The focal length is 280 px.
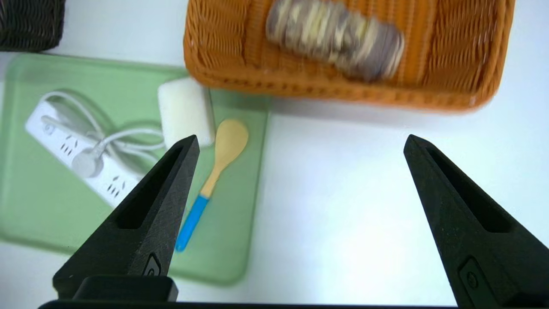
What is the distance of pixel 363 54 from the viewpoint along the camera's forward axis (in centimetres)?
29.4

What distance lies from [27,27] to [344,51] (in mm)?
378

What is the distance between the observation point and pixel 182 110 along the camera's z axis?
338 millimetres

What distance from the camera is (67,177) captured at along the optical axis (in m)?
0.39

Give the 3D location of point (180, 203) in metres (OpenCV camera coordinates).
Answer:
(-0.035, 0.017, 0.101)

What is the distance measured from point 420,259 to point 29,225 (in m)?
0.53

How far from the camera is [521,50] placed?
0.32 m

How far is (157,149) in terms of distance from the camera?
0.37 m

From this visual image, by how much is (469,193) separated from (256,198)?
285 mm

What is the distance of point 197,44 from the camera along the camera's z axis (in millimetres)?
282

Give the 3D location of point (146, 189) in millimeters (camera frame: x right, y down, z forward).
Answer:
(-41, 11, 88)

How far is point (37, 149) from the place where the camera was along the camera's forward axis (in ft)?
1.29

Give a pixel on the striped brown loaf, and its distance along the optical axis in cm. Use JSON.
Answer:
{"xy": [334, 36], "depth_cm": 29.5}

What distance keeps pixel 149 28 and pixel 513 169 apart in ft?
1.61

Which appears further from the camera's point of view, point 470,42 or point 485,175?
point 485,175

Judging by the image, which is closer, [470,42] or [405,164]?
[470,42]

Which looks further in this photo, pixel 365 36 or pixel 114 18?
pixel 114 18

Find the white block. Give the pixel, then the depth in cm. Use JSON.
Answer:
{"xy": [184, 107], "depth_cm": 33.8}

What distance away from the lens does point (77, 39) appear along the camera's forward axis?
0.39 metres
